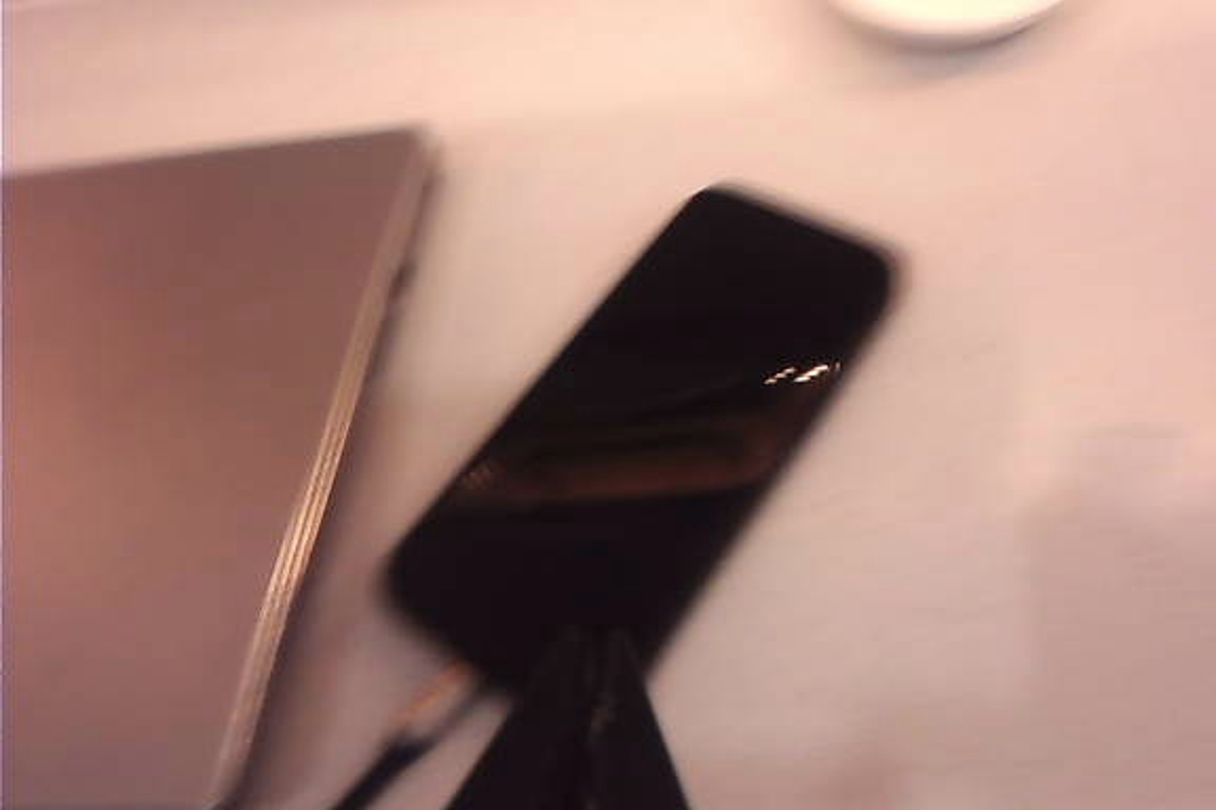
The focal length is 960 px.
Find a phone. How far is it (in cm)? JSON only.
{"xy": [598, 505], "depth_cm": 26.1}
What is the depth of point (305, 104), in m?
0.41
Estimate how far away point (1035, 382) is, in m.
0.27
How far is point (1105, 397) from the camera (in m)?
0.27
